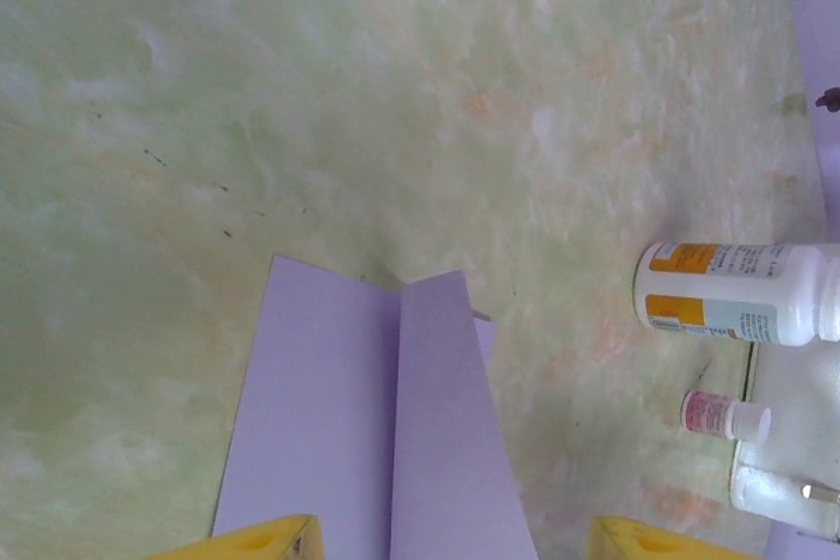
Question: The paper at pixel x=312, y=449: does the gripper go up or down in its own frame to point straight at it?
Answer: down

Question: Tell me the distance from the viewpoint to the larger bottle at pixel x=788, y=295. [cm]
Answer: 25.7

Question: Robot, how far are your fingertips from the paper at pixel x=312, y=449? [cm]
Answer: 8.7

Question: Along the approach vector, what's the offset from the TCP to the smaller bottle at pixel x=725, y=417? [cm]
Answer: 22.9

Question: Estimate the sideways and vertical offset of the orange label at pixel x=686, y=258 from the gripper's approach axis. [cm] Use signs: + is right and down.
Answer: 12.3, 3.5

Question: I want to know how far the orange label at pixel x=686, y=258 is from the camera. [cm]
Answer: 29.4

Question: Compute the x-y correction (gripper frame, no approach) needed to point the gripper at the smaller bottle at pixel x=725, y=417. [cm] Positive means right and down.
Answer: 18.1, 15.4

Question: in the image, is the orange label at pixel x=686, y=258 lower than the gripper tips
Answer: no

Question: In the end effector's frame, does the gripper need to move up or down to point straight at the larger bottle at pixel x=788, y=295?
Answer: down

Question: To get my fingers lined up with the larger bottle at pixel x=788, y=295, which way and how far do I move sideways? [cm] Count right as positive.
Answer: 15.6

